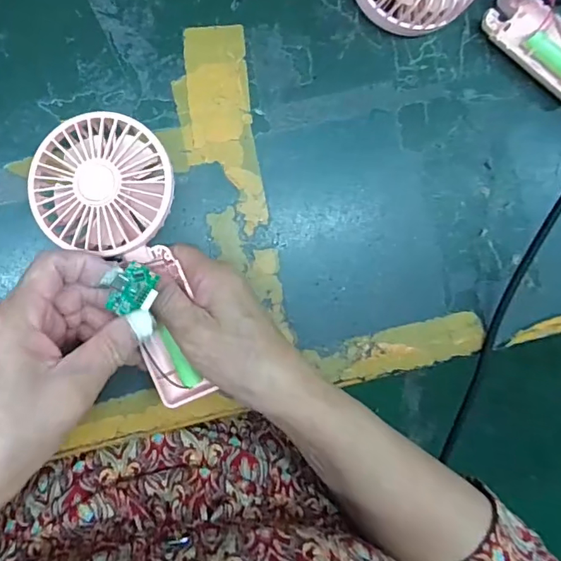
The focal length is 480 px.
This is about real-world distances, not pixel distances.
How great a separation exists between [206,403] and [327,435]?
9.3cm

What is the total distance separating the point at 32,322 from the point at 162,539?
0.14 metres

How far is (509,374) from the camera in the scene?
1608mm

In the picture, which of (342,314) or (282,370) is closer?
(282,370)

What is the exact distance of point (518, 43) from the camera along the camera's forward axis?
383mm

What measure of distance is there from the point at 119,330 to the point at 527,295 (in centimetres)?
29.2

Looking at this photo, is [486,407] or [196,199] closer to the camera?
[196,199]

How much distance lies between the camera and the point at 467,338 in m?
0.38

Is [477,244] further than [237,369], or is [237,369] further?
[477,244]

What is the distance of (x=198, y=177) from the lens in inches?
12.81

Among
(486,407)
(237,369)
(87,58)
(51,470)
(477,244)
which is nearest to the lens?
(237,369)

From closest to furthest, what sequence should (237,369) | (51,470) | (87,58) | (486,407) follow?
(237,369)
(87,58)
(51,470)
(486,407)

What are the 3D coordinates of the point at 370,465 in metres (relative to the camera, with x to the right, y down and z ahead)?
(0.044, 0.097, 0.293)

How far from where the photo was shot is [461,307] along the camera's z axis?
1.254 feet

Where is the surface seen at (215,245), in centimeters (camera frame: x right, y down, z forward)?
(-4.7, -2.6, 33.1)

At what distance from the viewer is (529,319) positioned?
0.39 m

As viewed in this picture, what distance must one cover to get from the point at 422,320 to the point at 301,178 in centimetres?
13.1

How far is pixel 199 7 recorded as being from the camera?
0.32m

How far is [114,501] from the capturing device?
30.8 cm

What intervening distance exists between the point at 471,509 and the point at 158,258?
22.7 cm

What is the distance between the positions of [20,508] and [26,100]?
278mm

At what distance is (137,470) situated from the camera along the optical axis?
0.33 metres

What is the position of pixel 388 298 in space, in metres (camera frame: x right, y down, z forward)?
(0.072, 0.009, 0.368)
